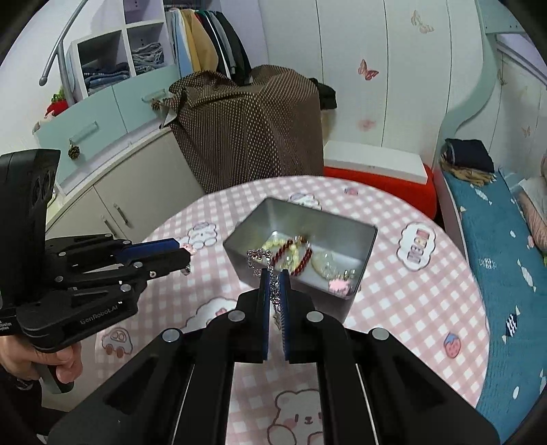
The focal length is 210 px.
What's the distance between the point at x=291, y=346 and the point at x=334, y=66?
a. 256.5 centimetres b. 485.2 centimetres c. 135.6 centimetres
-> c
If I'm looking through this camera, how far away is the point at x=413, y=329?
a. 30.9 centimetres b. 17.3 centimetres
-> b
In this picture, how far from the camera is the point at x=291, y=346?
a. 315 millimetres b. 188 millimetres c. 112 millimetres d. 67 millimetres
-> d
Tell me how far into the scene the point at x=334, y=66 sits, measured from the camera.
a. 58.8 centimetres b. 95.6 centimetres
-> b
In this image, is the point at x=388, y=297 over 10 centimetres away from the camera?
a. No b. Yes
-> b
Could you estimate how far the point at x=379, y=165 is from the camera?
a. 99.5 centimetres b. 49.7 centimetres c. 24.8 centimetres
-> a
